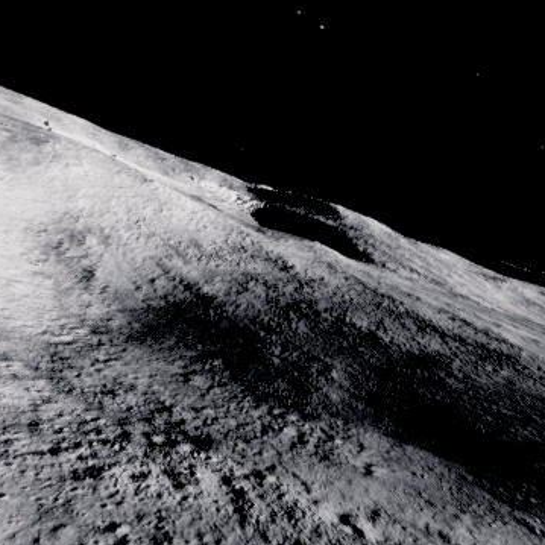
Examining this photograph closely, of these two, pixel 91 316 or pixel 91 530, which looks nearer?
pixel 91 530

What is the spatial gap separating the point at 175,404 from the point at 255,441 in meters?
6.67

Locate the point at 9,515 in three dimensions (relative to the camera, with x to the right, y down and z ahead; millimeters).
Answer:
(-6627, 6171, 14233)

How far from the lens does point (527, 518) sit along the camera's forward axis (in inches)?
957

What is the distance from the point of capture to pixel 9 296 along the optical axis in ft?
158

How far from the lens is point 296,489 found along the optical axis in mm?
22426

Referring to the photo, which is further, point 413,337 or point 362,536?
point 413,337

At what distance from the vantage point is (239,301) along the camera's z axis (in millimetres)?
70223

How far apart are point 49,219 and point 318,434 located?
54394 mm

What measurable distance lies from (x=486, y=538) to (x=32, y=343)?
32.7m

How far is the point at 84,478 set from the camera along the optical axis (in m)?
18.0

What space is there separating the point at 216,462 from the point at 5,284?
35641 millimetres

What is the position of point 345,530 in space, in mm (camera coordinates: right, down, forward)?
(2864, 9504, 18938)

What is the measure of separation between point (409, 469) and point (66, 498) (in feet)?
65.7

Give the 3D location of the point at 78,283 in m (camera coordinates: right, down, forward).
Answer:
(-22.39, 0.92, 61.04)

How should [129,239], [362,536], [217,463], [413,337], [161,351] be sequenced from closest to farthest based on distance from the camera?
[362,536], [217,463], [161,351], [413,337], [129,239]

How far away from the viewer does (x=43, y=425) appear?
2246 cm

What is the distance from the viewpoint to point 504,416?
141ft

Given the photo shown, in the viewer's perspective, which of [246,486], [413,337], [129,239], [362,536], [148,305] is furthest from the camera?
[129,239]

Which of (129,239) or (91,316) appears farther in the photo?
(129,239)

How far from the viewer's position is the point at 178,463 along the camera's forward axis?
2225 centimetres

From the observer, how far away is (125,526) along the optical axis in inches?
604

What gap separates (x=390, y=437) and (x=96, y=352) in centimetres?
2428
